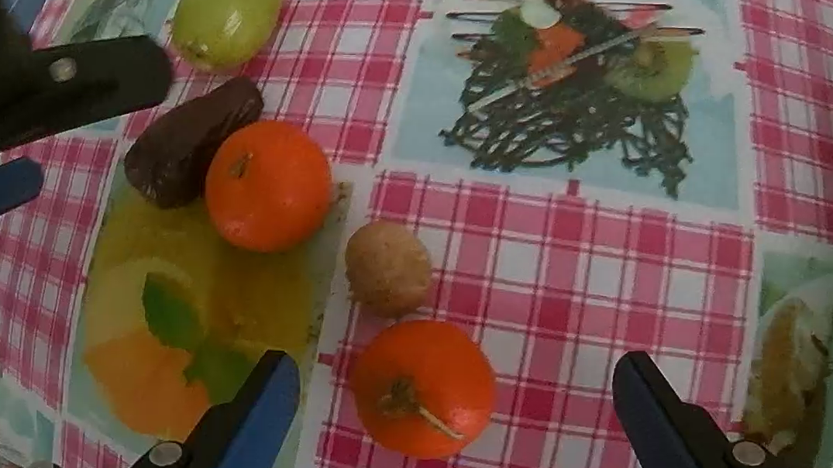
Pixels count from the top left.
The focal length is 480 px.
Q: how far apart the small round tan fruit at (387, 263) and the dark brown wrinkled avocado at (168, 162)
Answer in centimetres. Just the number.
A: 7.9
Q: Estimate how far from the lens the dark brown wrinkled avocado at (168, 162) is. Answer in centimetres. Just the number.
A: 12.9
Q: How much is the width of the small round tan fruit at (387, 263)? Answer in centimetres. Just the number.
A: 2.2
